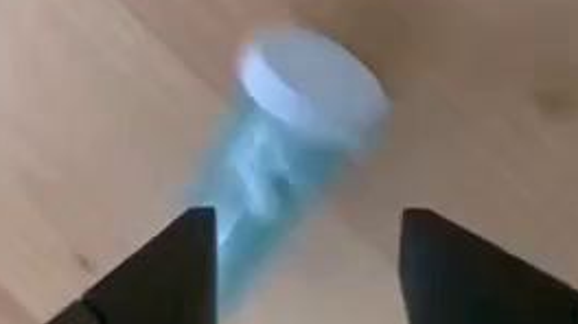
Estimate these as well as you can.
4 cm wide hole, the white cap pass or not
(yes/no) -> yes
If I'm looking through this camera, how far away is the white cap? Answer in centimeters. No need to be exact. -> 13
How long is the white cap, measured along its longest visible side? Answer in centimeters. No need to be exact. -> 3
